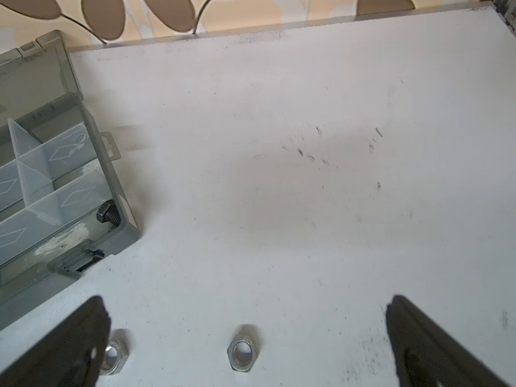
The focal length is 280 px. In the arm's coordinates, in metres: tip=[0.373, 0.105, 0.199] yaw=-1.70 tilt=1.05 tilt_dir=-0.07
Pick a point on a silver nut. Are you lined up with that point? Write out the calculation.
Silver nut: at (242, 354)
Going straight down, the gripper lands at: (267, 339)
Error right in the picture ≈ -0.023 m
Error up in the picture ≈ -0.010 m
Picture right, in the arm's axes = (cos(yaw), sin(yaw)) = (cos(-1.70), sin(-1.70)) = (-0.129, -0.992)
Picture up, in the arm's axes = (-sin(yaw), cos(yaw)) = (0.992, -0.129)
Move = error right * picture right + error up * picture up = -0.023 * (-0.129, -0.992) + (-0.010) * (0.992, -0.129) = (-0.007, 0.024) m
Goal = tip + move = (0.373, 0.105) + (-0.007, 0.024) = (0.366, 0.129) m
Length of the move = sqrt((-0.007)^2 + 0.024^2) = 0.025 m
Lined up (within 0.02 m)? 0.025 >= 0.02, so no
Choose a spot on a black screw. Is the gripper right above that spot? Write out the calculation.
Black screw: at (107, 213)
Going straight down, the gripper lands at: (267, 339)
Error right in the picture ≈ -0.169 m
Error up in the picture ≈ 0.108 m
Picture right, in the arm's axes = (cos(yaw), sin(yaw)) = (cos(-1.70), sin(-1.70)) = (-0.129, -0.992)
Picture up, in the arm's axes = (-sin(yaw), cos(yaw)) = (0.992, -0.129)
Move = error right * picture right + error up * picture up = -0.169 * (-0.129, -0.992) + 0.108 * (0.992, -0.129) = (0.129, 0.154) m
Goal = tip + move = (0.373, 0.105) + (0.129, 0.154) = (0.502, 0.259) m
Length of the move = sqrt(0.129^2 + 0.154^2) = 0.201 m
Lined up (within 0.02 m)? 0.201 >= 0.02, so no
